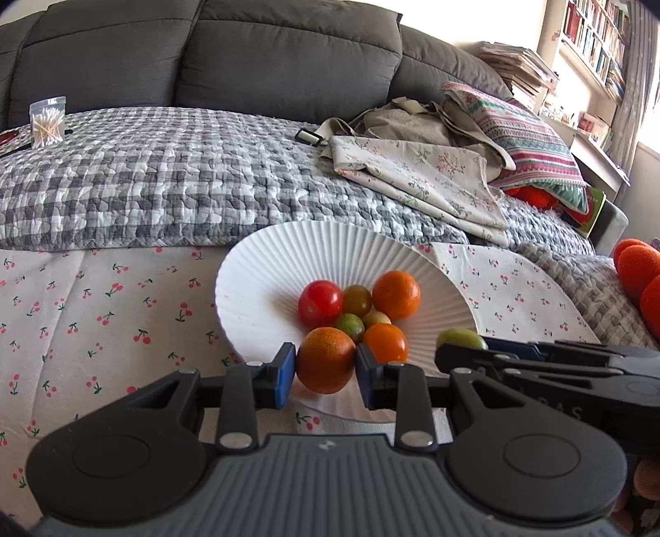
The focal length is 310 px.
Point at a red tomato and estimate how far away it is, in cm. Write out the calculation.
Position in the image: (321, 299)
Edge pixels: (298, 304), (342, 304)
Span in pixels = 342 - 298 = 44 px
True span: about 3.5 cm
Distance = focal length * true span / span in pixels = 310 * 3.5 / 44 = 24.7 cm
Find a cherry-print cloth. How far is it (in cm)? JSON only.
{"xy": [93, 325], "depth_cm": 19.5}
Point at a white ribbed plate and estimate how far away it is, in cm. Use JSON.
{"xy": [264, 274], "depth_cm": 25.5}
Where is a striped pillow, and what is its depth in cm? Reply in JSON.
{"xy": [544, 161], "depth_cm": 52.7}
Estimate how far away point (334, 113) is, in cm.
70.8
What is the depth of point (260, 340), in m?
0.198
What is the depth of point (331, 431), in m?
0.185
